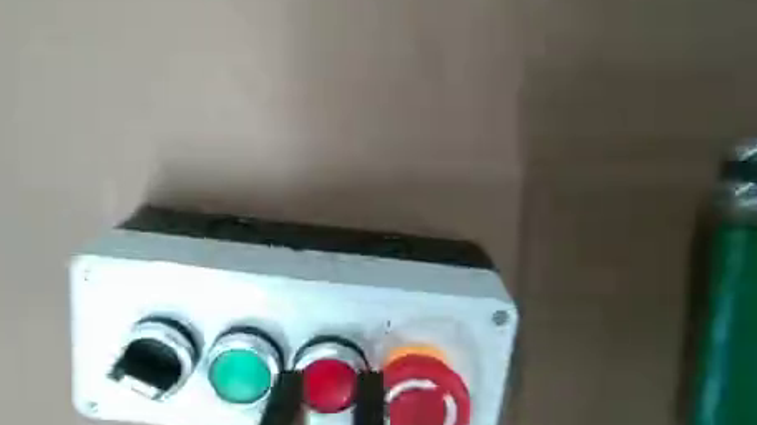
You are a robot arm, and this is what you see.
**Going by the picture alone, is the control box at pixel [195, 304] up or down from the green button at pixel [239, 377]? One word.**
up

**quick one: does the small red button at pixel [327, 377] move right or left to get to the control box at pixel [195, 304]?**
left

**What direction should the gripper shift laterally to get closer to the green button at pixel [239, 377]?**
left

